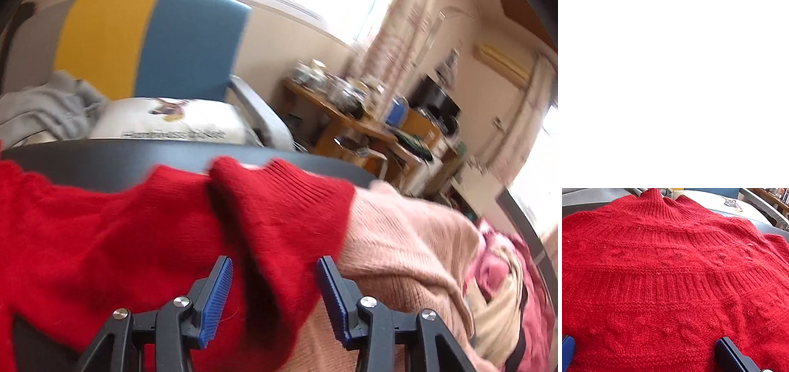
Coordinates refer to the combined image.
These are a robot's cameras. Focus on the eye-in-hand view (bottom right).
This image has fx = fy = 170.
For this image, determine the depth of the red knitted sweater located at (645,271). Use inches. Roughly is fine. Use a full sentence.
Seen from the camera, the red knitted sweater located at (645,271) lies at a depth of 5 inches.
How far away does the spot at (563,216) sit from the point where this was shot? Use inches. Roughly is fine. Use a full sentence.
From the lens, the spot at (563,216) is about 9 inches away.
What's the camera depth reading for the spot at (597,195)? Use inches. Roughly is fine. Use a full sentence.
From the viewpoint of this photo, the spot at (597,195) is 17 inches away.
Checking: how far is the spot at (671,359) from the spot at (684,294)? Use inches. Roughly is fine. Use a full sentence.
The distance from the spot at (671,359) to the spot at (684,294) is 2 inches.
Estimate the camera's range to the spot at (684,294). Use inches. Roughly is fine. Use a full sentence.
The spot at (684,294) appears at a camera distance of 5 inches.
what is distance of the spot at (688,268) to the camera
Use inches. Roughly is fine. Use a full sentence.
The spot at (688,268) sits 6 inches from the camera.
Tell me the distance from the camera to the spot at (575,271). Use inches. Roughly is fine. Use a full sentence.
From the viewpoint of this photo, the spot at (575,271) is 5 inches away.
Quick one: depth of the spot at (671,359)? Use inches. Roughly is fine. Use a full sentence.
The distance between the lens and the spot at (671,359) is 4 inches.
